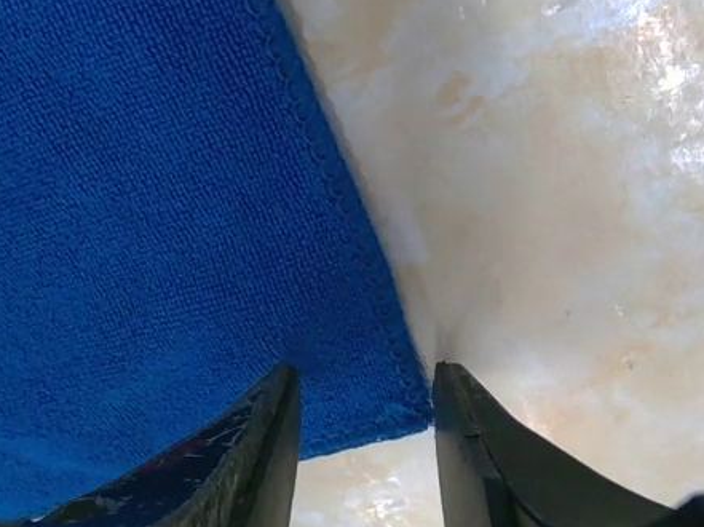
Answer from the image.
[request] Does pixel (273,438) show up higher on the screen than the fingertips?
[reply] No.
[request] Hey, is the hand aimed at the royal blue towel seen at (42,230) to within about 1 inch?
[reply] no
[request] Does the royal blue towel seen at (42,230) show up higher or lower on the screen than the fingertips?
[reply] Higher.
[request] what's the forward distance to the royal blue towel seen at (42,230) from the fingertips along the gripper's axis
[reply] Approx. 1.6 centimeters.
